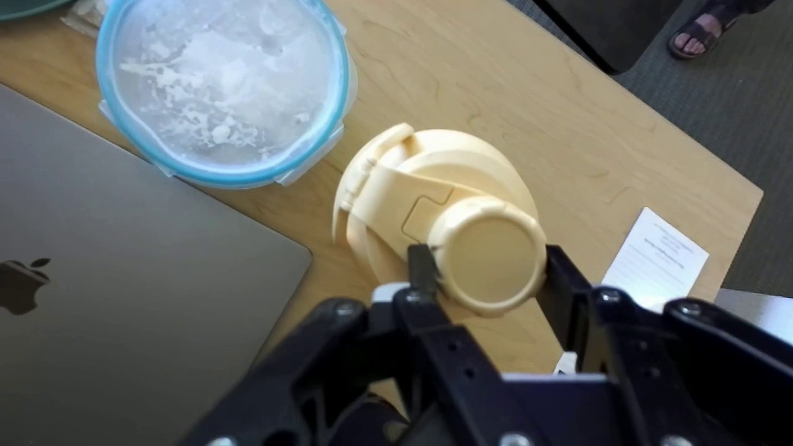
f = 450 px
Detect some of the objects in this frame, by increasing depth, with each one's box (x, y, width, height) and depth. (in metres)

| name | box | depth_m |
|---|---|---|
| round clear plastic container | [96, 0, 261, 189] | 0.316 |
| gray laptop | [0, 85, 310, 361] | 0.353 |
| white paper card | [602, 208, 107, 104] | 0.477 |
| black chair | [533, 0, 149, 74] | 0.496 |

